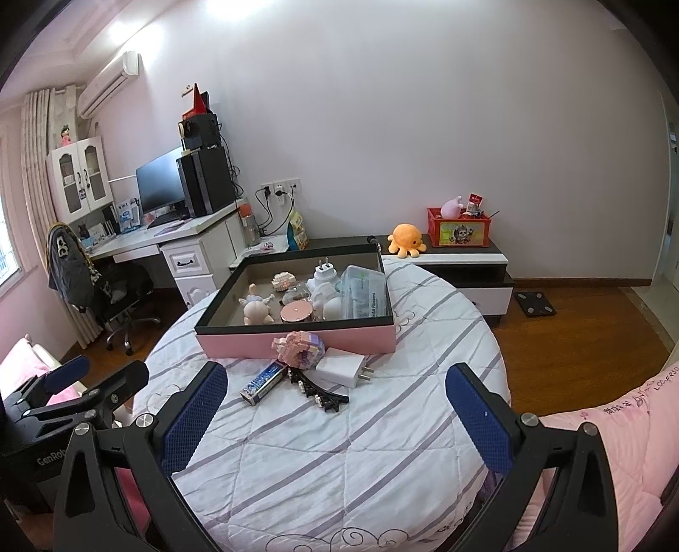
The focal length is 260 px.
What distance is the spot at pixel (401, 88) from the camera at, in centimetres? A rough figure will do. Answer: 107cm
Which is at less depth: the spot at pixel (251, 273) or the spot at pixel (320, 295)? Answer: the spot at pixel (320, 295)
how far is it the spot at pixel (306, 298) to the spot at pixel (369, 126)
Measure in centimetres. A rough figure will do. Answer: 123cm
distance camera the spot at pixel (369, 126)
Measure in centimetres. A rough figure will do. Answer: 122cm
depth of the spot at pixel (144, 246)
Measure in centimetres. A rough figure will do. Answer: 119cm
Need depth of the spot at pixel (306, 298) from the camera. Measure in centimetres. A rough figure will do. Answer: 42cm
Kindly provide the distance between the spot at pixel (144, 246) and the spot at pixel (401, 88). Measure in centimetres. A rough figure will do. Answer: 167cm
